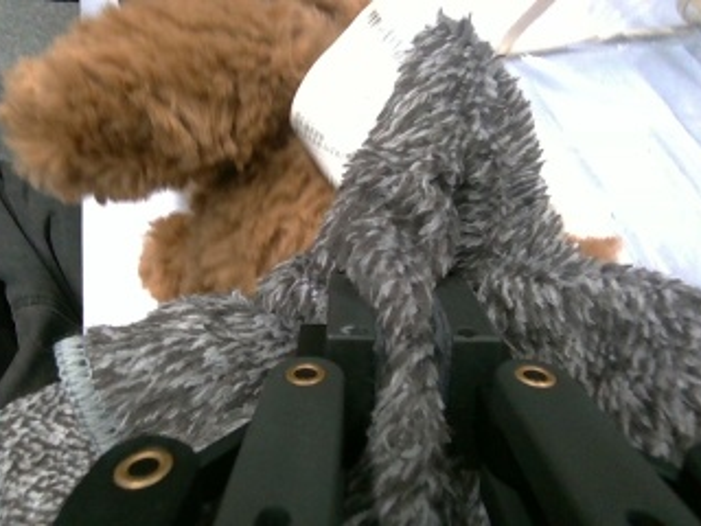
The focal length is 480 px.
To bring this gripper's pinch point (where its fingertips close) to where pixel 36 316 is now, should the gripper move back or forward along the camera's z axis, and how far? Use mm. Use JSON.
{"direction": "forward", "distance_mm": 202}

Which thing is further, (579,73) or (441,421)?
(579,73)

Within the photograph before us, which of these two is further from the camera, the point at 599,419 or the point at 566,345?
the point at 566,345

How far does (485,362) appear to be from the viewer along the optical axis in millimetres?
74

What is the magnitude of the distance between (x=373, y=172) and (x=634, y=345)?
5.8 cm

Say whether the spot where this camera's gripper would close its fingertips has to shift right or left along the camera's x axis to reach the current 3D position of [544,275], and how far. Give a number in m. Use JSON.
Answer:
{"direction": "right", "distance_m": 0.031}

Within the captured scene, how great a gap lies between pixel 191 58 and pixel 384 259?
113 mm

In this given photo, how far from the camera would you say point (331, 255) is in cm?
9.5

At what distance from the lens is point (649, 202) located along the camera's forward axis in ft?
0.97

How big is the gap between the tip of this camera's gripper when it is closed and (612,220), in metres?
0.23

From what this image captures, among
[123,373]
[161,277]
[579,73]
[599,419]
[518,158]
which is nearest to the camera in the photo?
[599,419]

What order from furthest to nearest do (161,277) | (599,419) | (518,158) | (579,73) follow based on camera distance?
(579,73) → (161,277) → (518,158) → (599,419)

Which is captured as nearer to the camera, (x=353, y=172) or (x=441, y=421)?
(x=441, y=421)

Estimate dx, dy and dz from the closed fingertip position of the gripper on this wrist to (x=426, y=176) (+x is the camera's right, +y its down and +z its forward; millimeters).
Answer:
(7, -23, -21)

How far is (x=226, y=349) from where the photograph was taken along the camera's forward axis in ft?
0.29

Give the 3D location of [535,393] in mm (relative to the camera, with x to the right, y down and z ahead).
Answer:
(25, 18, 66)

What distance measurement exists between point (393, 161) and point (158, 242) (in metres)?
0.14

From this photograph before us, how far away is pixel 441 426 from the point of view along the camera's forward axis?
0.245 feet

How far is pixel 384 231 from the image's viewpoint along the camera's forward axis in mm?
91

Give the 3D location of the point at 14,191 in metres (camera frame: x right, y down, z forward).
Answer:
(-0.271, -0.057, 0.377)

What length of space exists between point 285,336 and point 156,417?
27mm

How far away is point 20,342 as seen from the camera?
30.8cm

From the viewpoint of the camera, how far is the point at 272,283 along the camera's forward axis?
103 mm

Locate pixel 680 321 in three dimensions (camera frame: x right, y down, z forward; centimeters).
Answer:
(5.8, 1.0, 8.5)

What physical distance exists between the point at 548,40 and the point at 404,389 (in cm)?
38.5

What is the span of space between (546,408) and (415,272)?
33 millimetres

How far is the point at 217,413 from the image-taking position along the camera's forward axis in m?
0.08
